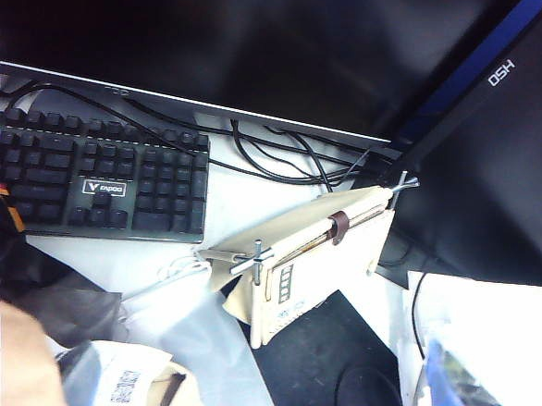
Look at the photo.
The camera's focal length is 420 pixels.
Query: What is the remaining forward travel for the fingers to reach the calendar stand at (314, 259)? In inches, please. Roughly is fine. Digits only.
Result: 11
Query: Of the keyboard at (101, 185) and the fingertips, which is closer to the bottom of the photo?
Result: the fingertips
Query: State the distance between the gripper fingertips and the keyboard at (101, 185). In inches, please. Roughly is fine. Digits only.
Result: 17
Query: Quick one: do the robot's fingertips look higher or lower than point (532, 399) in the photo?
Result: higher
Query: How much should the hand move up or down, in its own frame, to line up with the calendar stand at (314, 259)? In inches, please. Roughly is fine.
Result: down: 8
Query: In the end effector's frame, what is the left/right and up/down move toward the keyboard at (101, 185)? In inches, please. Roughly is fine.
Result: left: 9 / down: 7
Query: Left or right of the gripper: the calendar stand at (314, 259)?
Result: right
